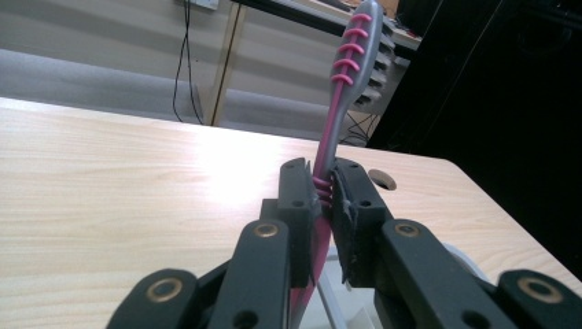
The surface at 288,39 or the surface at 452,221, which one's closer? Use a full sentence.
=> Comparing the surface at 452,221 and the surface at 288,39, the smaller distance from the camera belongs to the surface at 452,221.
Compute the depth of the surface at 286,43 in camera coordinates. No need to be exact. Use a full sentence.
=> The surface at 286,43 lies at roughly 5 ft from the camera.
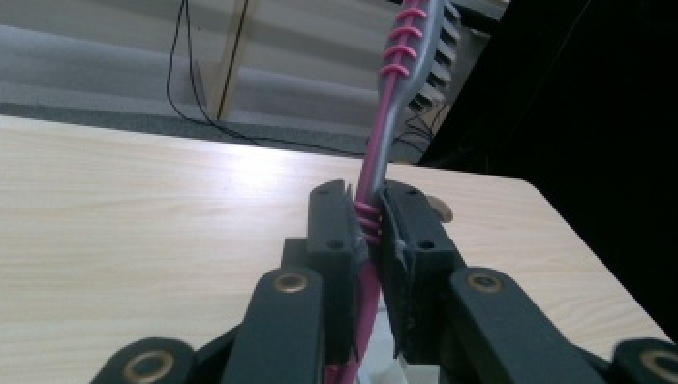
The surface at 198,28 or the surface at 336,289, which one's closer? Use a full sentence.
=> Comparing the surface at 336,289 and the surface at 198,28, the smaller distance from the camera belongs to the surface at 336,289.
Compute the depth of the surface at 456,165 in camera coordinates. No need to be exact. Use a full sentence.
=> The surface at 456,165 lies at roughly 6 ft from the camera.
